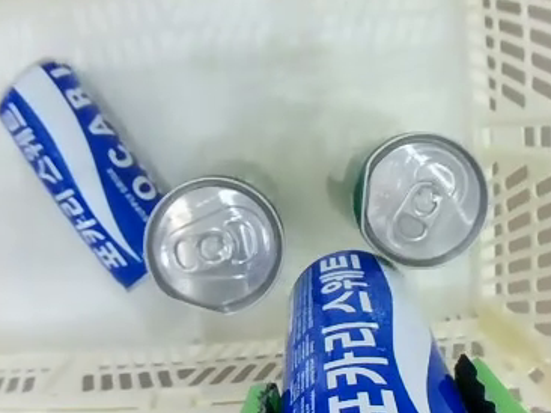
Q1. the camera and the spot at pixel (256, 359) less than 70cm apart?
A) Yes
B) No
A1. A

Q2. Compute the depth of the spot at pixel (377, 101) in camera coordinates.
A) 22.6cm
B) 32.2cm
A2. B

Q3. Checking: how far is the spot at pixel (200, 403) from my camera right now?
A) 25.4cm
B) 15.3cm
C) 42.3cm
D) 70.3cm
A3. A

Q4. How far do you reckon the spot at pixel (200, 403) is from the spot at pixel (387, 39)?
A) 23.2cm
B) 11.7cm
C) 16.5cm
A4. A

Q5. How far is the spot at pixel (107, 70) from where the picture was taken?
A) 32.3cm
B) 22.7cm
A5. A

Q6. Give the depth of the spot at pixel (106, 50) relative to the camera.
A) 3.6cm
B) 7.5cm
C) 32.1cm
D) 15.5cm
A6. C

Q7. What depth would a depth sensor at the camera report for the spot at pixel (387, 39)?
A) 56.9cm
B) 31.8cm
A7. B

